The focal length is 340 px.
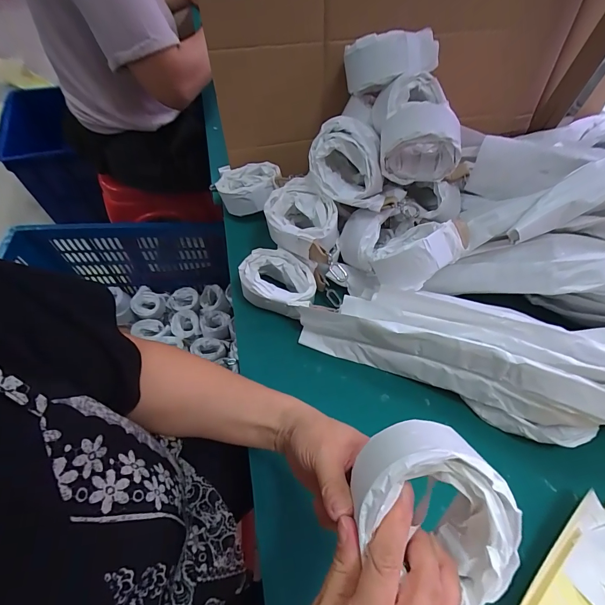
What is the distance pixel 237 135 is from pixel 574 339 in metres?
0.739

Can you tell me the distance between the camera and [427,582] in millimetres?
186

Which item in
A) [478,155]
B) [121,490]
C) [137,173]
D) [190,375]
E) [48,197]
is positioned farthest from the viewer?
[48,197]

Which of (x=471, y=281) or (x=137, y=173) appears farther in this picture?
(x=137, y=173)

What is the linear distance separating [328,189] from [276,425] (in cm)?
30.4

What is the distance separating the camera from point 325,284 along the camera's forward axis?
480 millimetres

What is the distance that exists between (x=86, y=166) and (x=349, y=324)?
4.099 ft

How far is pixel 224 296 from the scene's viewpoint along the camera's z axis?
1.197 meters

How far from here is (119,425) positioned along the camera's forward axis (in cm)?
24.6

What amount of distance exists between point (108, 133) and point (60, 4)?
0.228 m

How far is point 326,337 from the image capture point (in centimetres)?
45.3

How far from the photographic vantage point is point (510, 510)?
19.4 centimetres

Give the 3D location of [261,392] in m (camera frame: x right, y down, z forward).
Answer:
(-0.039, 0.087, 0.333)

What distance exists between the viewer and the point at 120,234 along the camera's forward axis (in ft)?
3.378

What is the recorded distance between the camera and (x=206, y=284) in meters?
1.226

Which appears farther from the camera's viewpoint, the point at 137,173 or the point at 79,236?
the point at 79,236

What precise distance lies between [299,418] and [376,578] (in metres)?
0.137

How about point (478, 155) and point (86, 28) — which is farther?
point (86, 28)

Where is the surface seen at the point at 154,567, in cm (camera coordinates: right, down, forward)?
(-9.7, 17.4, 22.8)

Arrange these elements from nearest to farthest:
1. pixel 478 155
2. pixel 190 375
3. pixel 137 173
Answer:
pixel 190 375 → pixel 478 155 → pixel 137 173

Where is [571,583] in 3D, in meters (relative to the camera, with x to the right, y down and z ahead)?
(0.271, 0.283, 0.335)

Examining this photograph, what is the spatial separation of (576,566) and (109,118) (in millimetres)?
1092

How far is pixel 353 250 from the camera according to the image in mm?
473
